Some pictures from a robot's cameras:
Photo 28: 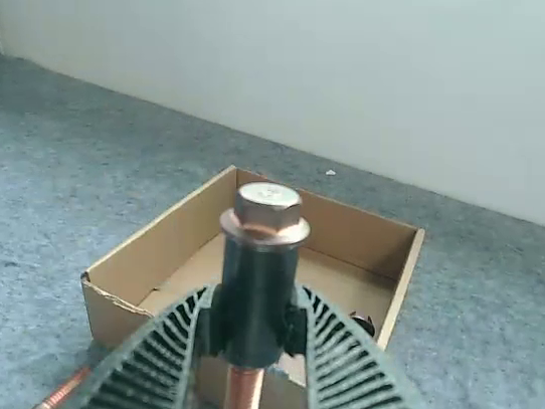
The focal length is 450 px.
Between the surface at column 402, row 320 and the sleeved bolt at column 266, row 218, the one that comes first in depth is the sleeved bolt at column 266, row 218.
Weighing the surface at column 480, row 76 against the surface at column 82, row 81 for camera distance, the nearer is the surface at column 480, row 76.
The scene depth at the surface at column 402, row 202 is 0.433 metres.
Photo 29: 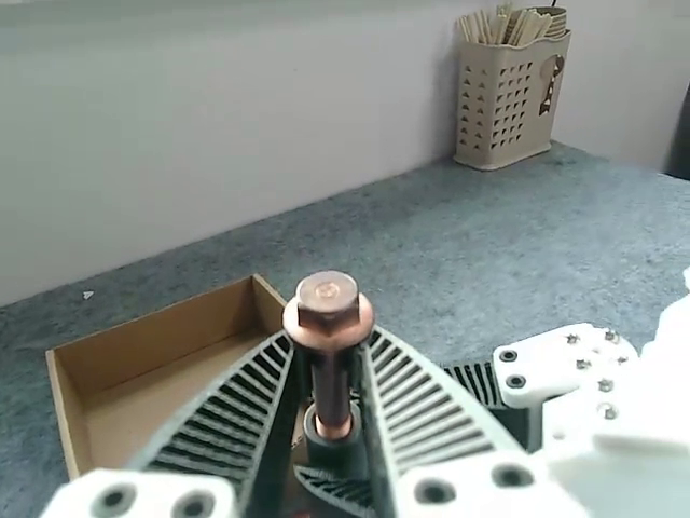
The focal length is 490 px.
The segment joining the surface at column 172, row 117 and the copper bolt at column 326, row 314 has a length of 0.462 metres.
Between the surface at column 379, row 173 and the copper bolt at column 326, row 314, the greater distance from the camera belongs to the surface at column 379, row 173.
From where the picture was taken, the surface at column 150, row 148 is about 0.507 metres away.
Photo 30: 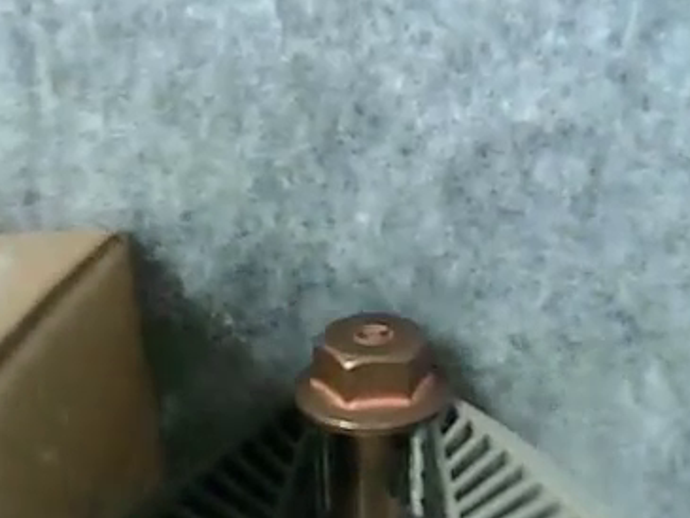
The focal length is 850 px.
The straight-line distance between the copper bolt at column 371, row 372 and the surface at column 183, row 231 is 0.032 metres.
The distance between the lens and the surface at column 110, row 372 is 0.110 metres.
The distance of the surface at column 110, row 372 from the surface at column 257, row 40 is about 0.046 metres.
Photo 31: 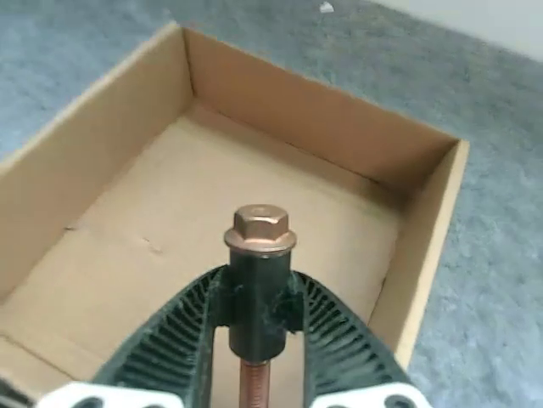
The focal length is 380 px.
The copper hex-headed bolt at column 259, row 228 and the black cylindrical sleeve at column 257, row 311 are 0.025 metres apart.
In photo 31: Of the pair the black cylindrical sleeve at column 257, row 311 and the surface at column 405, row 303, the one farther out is the surface at column 405, row 303.
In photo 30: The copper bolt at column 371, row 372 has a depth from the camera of 0.107 metres.
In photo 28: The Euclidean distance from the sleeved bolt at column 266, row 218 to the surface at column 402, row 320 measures 0.228 metres.
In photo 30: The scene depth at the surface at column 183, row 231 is 0.116 metres.
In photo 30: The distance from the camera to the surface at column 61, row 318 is 0.099 metres.
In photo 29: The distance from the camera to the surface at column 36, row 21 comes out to 0.409 metres.
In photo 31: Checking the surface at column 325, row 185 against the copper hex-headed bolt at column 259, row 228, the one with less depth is the copper hex-headed bolt at column 259, row 228.
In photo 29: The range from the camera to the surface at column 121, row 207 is 0.519 metres.
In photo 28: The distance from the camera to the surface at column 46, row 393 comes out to 0.231 metres.
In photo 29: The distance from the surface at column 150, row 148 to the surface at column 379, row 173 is 0.308 metres.
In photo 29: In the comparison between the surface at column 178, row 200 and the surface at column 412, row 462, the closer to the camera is the surface at column 412, row 462.
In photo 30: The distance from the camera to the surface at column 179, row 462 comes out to 0.132 metres.
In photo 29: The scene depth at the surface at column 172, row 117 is 0.504 metres.
